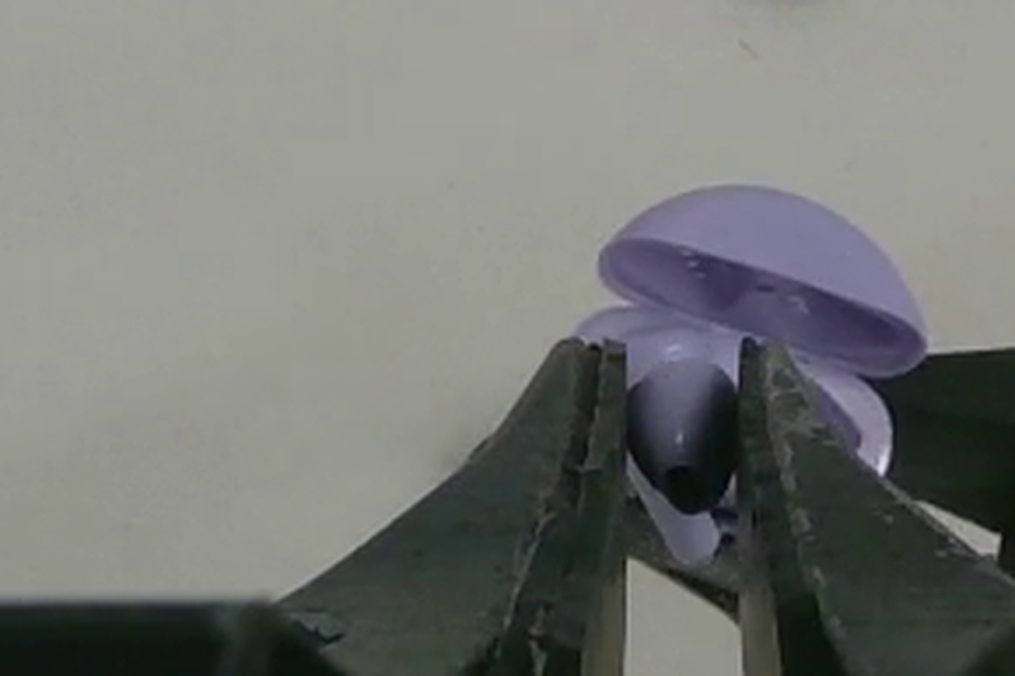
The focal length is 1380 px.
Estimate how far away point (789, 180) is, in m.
0.563
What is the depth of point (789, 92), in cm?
58.8
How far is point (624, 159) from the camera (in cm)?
54.8
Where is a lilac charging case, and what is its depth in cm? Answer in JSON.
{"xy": [726, 264], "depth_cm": 18.6}
